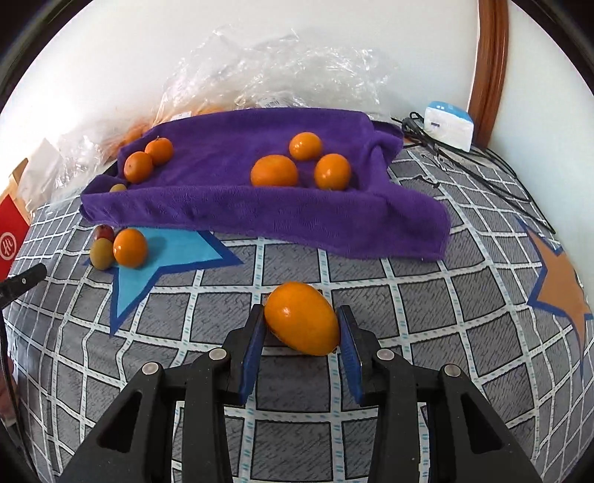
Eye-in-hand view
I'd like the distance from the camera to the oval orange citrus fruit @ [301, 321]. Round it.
Approximately 10 cm.
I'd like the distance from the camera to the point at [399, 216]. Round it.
Approximately 14 cm.
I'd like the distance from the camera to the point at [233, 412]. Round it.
Approximately 9 cm.
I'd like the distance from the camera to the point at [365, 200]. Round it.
Approximately 13 cm.
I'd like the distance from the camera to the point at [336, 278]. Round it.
Approximately 14 cm.
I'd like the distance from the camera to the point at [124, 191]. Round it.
Approximately 16 cm.
